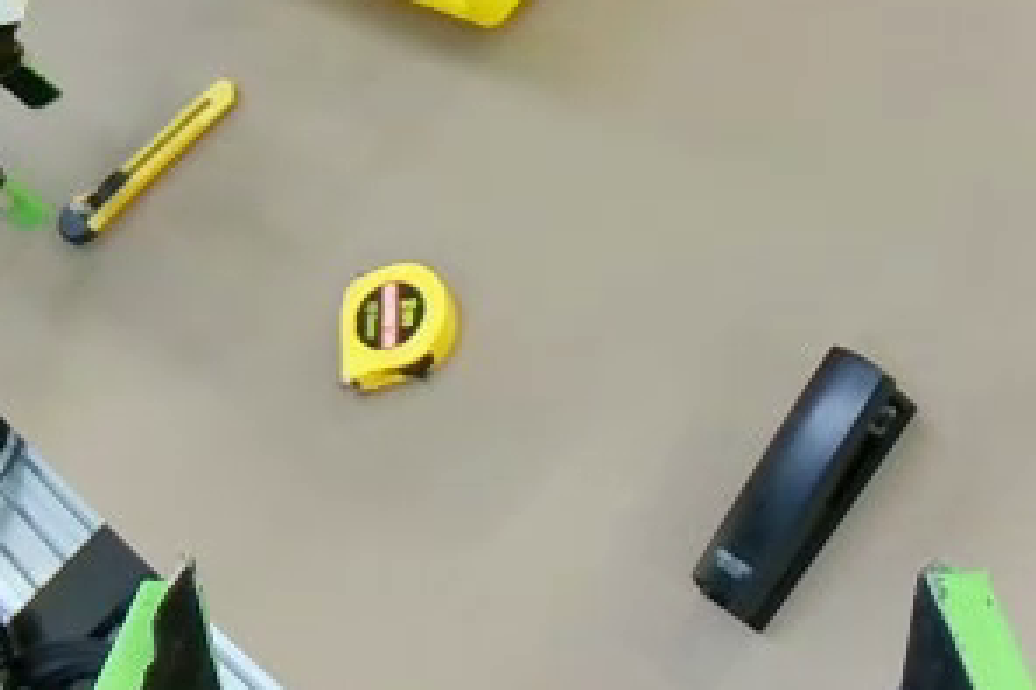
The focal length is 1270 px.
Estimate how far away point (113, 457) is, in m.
0.675
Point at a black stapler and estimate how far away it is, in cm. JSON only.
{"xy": [845, 422], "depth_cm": 48.9}
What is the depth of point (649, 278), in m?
0.614
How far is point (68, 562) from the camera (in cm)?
81.8
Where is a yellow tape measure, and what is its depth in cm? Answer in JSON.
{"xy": [400, 323], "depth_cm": 62.9}
